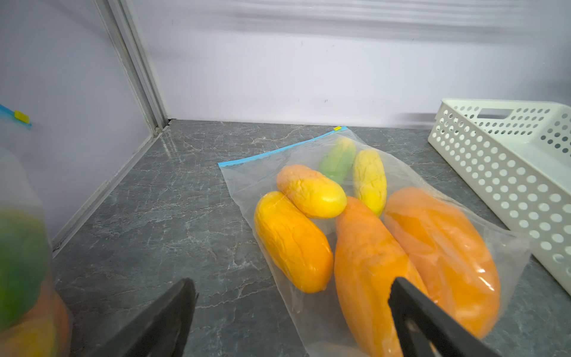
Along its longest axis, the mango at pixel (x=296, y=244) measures 109 millimeters.
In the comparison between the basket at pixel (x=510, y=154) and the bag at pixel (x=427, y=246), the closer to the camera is the bag.
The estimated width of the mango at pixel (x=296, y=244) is 58 millimeters.
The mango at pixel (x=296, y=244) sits 199 millimeters from the camera.
